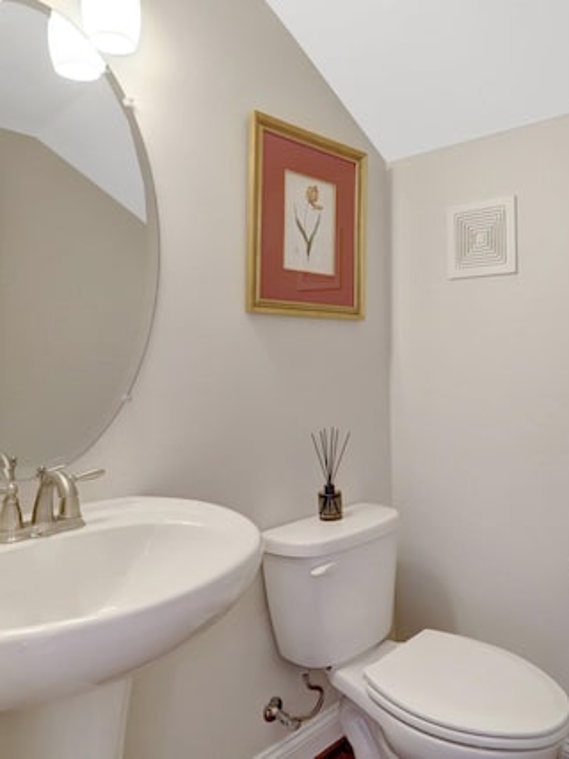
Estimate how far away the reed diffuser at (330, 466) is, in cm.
169.4
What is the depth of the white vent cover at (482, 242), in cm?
173.4
